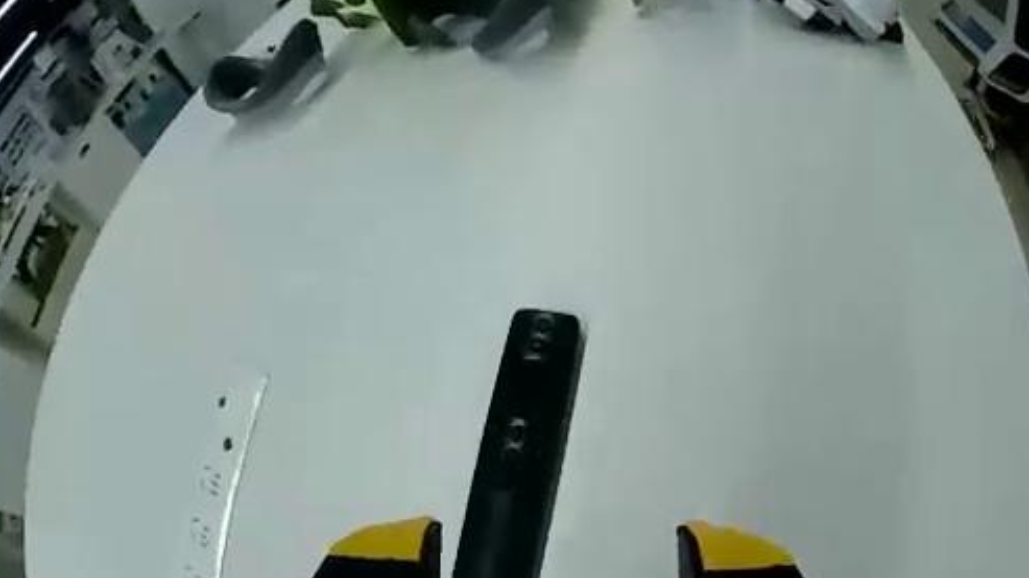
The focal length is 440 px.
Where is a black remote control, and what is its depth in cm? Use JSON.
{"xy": [518, 453], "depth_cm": 20.3}
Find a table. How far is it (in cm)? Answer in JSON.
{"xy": [773, 293], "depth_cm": 23.4}
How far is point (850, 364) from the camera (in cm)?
20.8
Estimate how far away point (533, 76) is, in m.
0.350
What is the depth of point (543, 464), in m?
0.200
